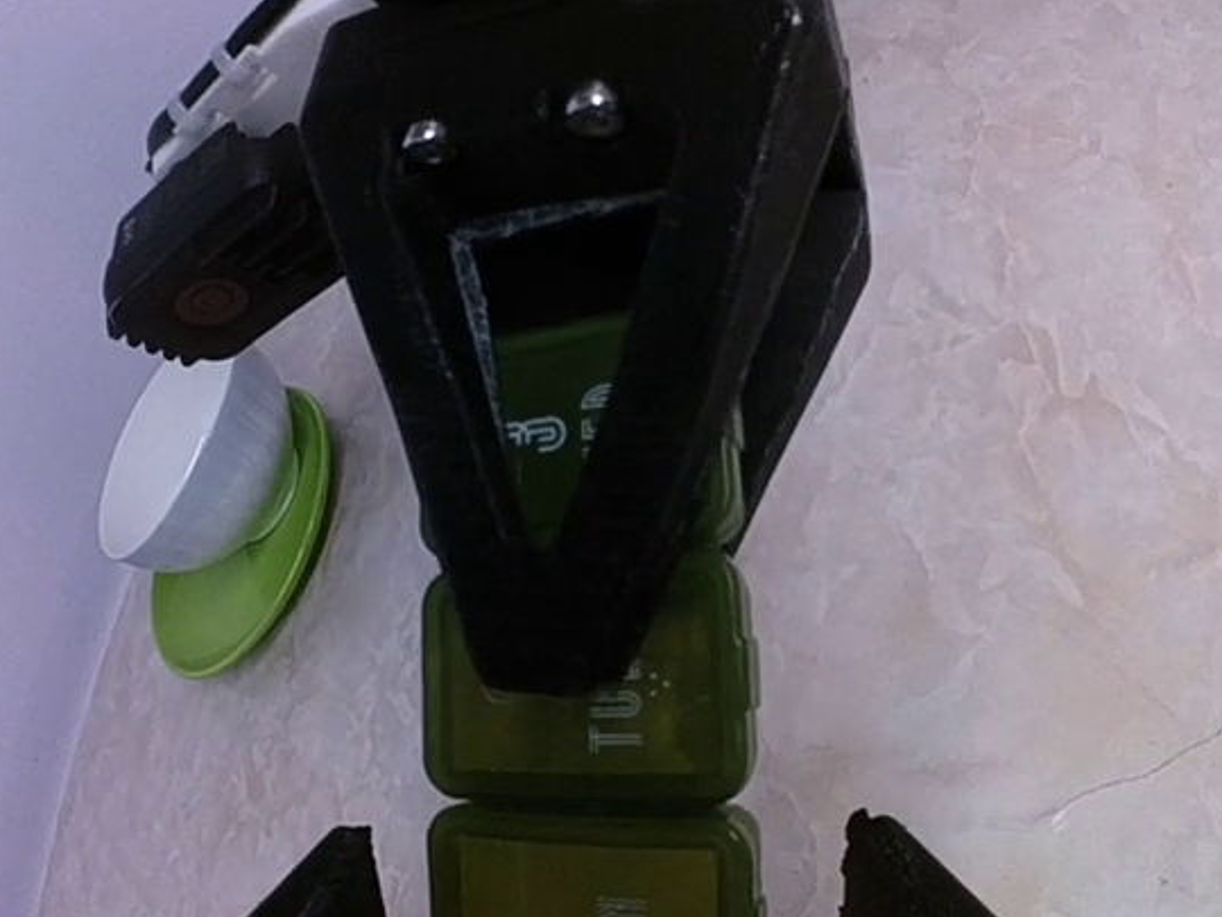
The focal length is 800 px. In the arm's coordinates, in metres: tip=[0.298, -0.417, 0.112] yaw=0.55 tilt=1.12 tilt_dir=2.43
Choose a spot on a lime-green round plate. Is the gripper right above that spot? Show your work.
Lime-green round plate: pixel (216, 614)
Spot straight below the gripper: (612, 863)
Error right in the image ≈ -0.279 m
Error up in the image ≈ 0.127 m
Image right, in the arm's axes = (cos(yaw), sin(yaw)) = (cos(0.55), sin(0.55)) = (0.853, 0.523)
Image up, in the arm's axes = (-sin(yaw), cos(yaw)) = (-0.523, 0.853)
Move = error right × image right + error up × image up = -0.279 × (0.853, 0.523) + 0.127 × (-0.523, 0.853) = (-0.304, -0.038) m
Target = tip + move = (0.298, -0.417) + (-0.304, -0.038) = (-0.006, -0.455) m
Distance to move = √((-0.304)² + (-0.038)²) = 0.306 m
Lined up (within 0.02 m)? 0.306 ≥ 0.02, so no
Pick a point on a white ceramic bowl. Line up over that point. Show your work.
White ceramic bowl: pixel (204, 444)
Spot straight below the gripper: (612, 863)
Error right in the image ≈ -0.202 m
Error up in the image ≈ 0.159 m
Image right, in the arm's axes = (cos(yaw), sin(yaw)) = (cos(0.55), sin(0.55)) = (0.853, 0.523)
Image up, in the arm's axes = (-sin(yaw), cos(yaw)) = (-0.523, 0.853)
Move = error right × image right + error up × image up = -0.202 × (0.853, 0.523) + 0.159 × (-0.523, 0.853) = (-0.255, 0.030) m
Target = tip + move = (0.298, -0.417) + (-0.255, 0.030) = (0.043, -0.387) m
Distance to move = √((-0.255)² + 0.030²) = 0.257 m
Lined up before the move (within 0.02 m)? 0.257 ≥ 0.02, so no
